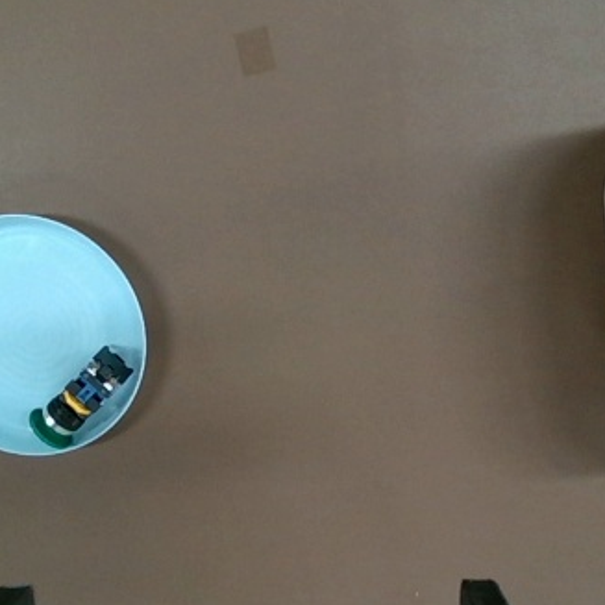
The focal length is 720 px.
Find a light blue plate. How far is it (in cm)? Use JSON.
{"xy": [15, 298], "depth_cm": 54.3}
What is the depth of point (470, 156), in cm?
50.4
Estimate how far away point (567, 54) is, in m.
0.486
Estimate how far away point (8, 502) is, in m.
0.581
